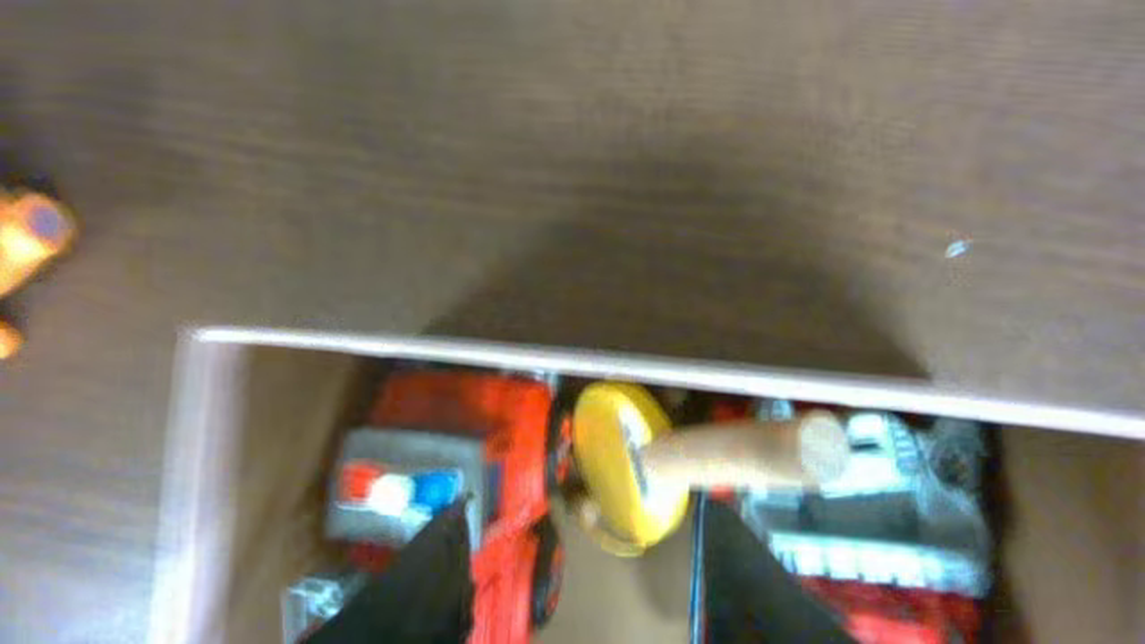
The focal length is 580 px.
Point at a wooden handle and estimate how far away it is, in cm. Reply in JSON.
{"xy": [784, 453], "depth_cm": 11.6}
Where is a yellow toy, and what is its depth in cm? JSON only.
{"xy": [38, 222], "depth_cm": 24.1}
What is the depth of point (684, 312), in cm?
20.7
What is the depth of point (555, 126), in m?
0.219
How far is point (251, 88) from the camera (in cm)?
24.6
